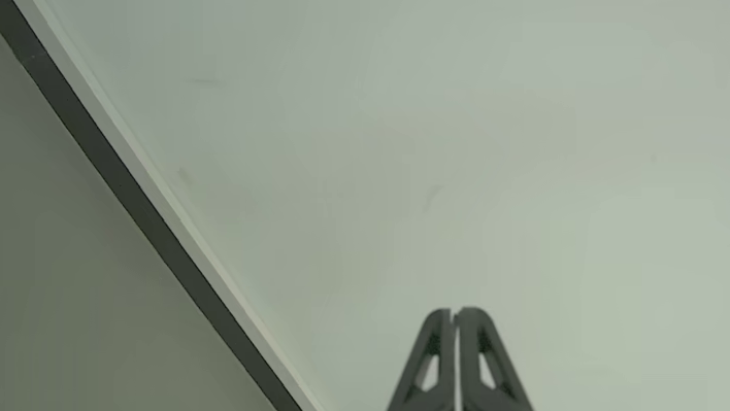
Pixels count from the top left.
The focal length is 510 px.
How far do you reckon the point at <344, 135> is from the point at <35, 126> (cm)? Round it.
Approx. 35 cm.

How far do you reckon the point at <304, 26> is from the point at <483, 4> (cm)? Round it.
Approx. 18 cm.

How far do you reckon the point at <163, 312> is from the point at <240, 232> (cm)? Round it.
Approx. 15 cm.

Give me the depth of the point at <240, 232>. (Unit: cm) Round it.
Approx. 67 cm.

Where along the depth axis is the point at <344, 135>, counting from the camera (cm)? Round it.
Approx. 58 cm.

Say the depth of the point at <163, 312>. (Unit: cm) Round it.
Approx. 68 cm.

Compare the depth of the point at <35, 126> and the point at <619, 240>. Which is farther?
The point at <35, 126>.

